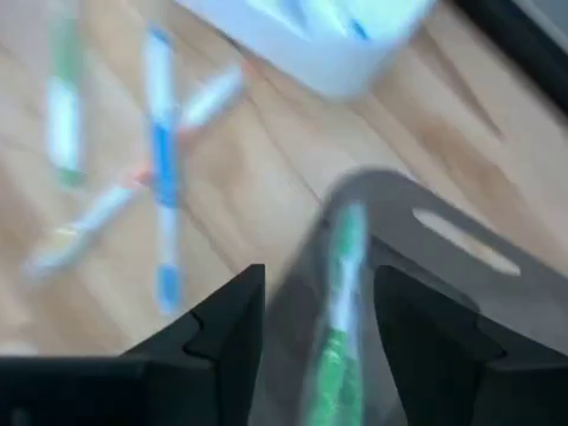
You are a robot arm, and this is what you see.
Does the green toothbrush seen at (x=342, y=284) lie left or right of the jaws?
[1] left [2] right
=> [2] right
How far away from the viewer does the green toothbrush seen at (x=342, y=284) sit?
[1] 15.0 cm [2] 23.7 cm
=> [2] 23.7 cm
image from the wrist: is it up or down to get on the green toothbrush seen at (x=342, y=284)
[1] down [2] up
=> [1] down
